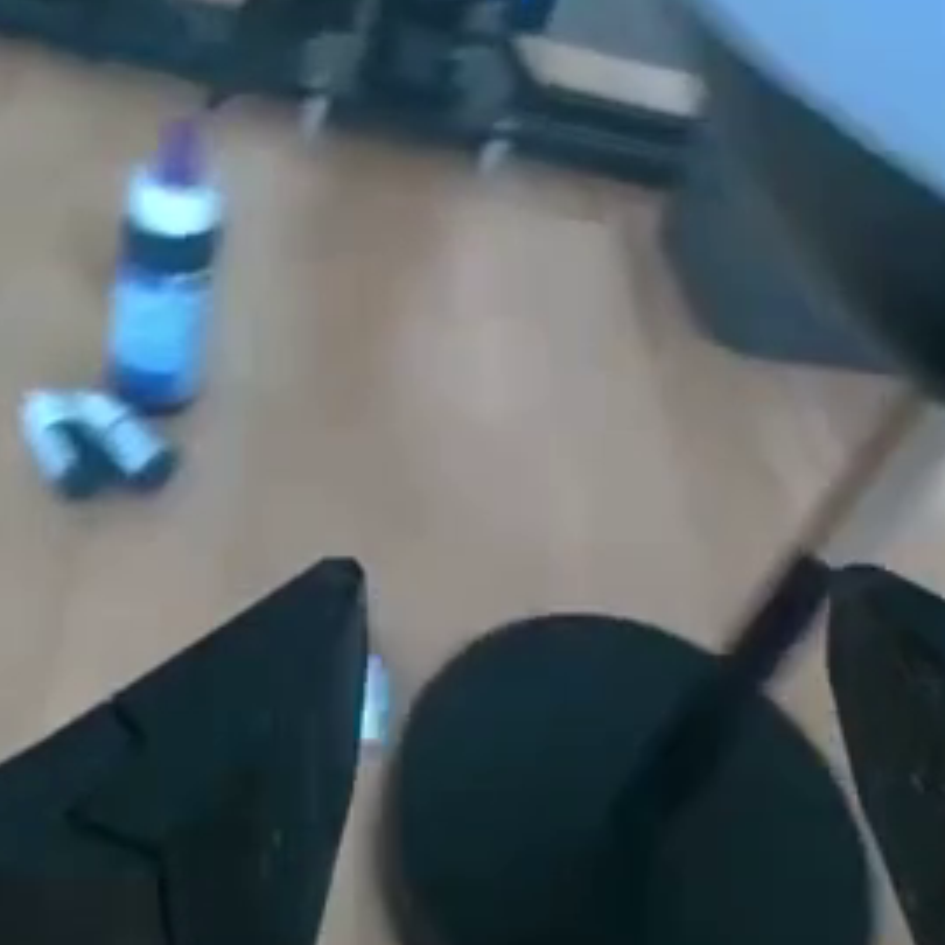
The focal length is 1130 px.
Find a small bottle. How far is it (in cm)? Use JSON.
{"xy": [169, 222], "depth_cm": 38.3}
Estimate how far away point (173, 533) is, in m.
0.400
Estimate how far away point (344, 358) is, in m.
0.501
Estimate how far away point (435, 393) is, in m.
0.502
